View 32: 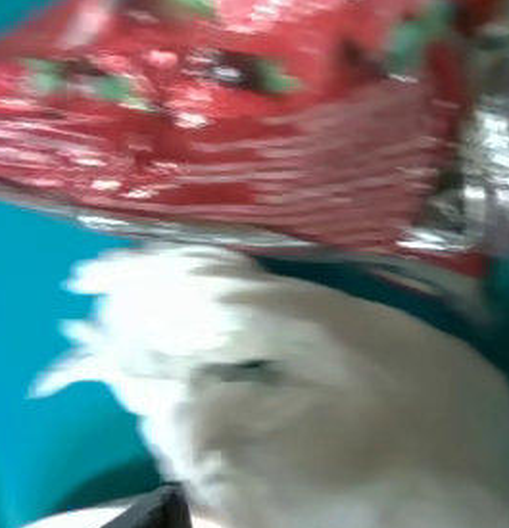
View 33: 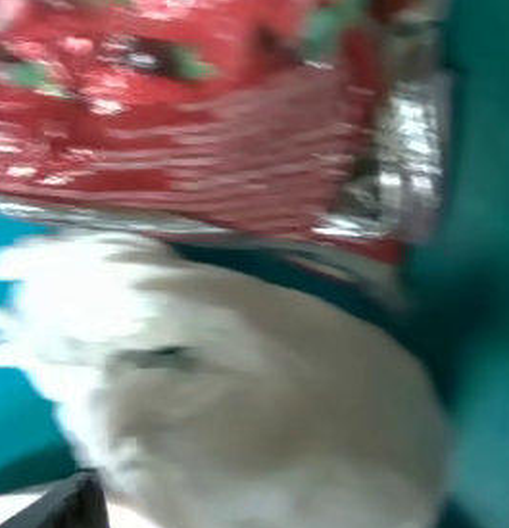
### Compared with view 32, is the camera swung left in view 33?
no

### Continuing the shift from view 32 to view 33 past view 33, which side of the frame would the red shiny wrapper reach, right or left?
left

